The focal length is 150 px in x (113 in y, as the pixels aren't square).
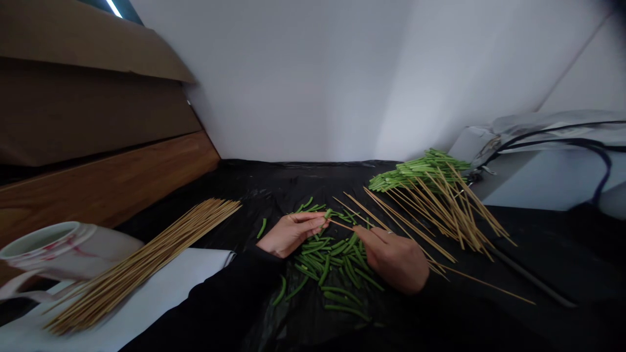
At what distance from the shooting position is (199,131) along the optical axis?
547mm

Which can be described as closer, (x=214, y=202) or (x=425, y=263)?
(x=425, y=263)

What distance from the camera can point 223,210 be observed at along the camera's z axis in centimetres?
40.6

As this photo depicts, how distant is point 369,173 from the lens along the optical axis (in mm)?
600

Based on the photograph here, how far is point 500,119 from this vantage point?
1.337ft

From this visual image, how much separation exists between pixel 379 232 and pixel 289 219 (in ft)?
0.517

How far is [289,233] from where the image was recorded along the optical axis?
0.822ft

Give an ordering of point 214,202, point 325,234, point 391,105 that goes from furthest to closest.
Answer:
1. point 391,105
2. point 214,202
3. point 325,234

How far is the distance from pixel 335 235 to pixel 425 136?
0.602m

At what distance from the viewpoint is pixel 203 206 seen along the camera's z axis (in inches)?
16.23

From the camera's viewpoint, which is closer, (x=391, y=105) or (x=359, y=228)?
(x=359, y=228)

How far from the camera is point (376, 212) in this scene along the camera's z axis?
39.7 centimetres

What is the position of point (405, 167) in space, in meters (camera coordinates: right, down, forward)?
(0.245, -0.041, 0.432)

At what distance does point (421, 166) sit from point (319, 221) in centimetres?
34.5

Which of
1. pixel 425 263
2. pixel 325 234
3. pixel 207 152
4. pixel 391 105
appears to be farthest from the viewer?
pixel 207 152

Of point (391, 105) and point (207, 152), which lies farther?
point (207, 152)

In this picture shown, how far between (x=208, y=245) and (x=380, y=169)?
622 mm

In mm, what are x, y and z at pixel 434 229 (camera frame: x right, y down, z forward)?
(259, 152, 340)

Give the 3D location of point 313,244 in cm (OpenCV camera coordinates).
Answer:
(-1.0, 17.4, 30.4)

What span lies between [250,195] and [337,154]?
406mm

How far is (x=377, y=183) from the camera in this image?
0.480 meters

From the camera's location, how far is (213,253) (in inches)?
11.11

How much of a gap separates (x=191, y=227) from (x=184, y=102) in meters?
0.511
